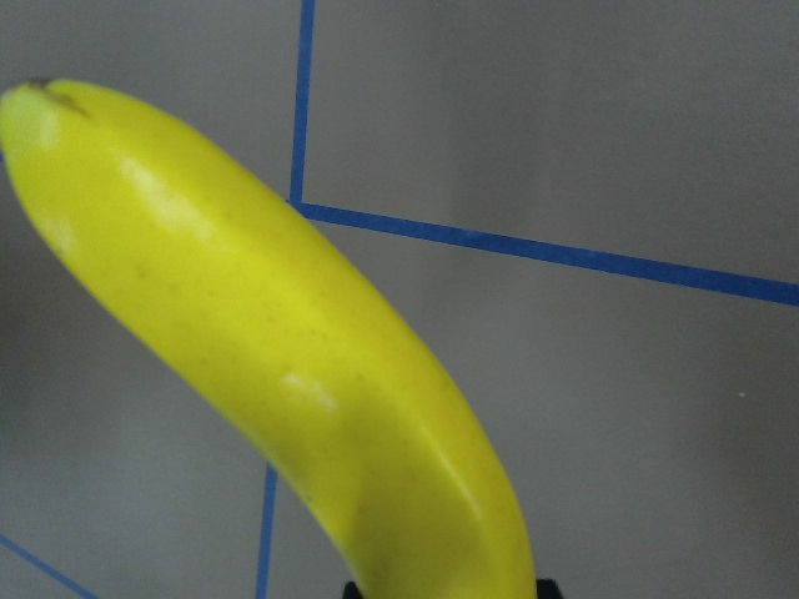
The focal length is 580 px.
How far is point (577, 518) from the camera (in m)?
0.33
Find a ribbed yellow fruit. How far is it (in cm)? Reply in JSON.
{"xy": [206, 265], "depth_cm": 9.4}
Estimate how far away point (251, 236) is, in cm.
9.7
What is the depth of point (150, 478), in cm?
49.3
